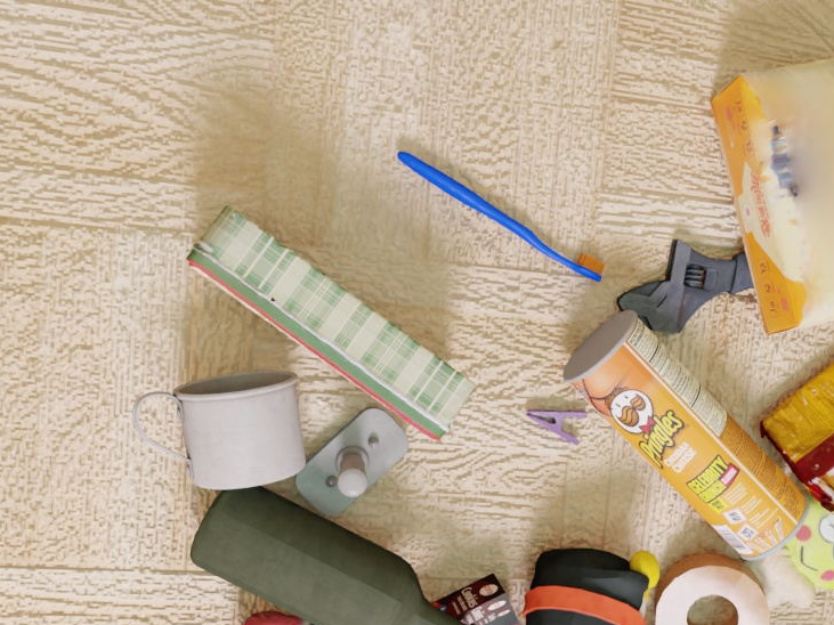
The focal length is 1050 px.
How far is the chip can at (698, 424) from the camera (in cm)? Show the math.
Opposite edges: (587, 335), (789, 535)
Physical span across the view ≈ 22.6 cm
Apparent span = sqrt((789 - 587)^2 + (535 - 335)^2) = 284 px
Distance from the camera = focal length * physical span / apparent span = 1050 * 22.6 / 284 = 83.6 cm
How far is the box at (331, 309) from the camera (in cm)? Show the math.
Opposite edges: (205, 233), (457, 415)
Physical span across the view ≈ 21.7 cm
Apparent span = sqrt((457 - 205)^2 + (415 - 233)^2) = 311 px
Distance from the camera = focal length * physical span / apparent span = 1050 * 21.7 / 311 = 73.3 cm
